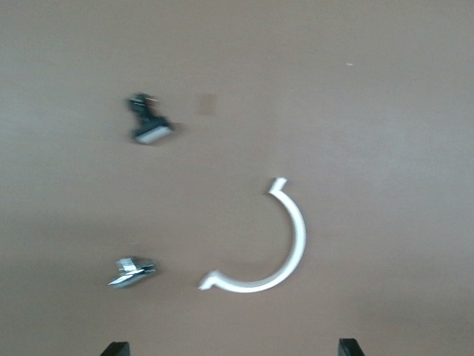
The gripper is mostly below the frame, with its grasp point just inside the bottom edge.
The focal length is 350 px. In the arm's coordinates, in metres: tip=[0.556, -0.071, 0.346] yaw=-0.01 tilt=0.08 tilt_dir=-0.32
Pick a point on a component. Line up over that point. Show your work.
Component: at (156, 127)
Spot straight below the gripper: (232, 230)
Gap right in the image ≈ -0.097 m
Gap up in the image ≈ 0.146 m
Image right, in the arm's axes = (cos(yaw), sin(yaw)) = (cos(-0.01), sin(-0.01)) = (1.000, -0.010)
Image up, in the arm's axes = (-sin(yaw), cos(yaw)) = (0.010, 1.000)
Move = gap right × image right + gap up × image up = -0.097 × (1.000, -0.010) + 0.146 × (0.010, 1.000) = (-0.096, 0.147) m
Target = tip + move = (0.556, -0.071) + (-0.096, 0.147) = (0.460, 0.076) m
Length of the move = √((-0.096)² + 0.147²) = 0.176 m
Lined up before the move (within 0.02 m)? 0.176 ≥ 0.02, so no
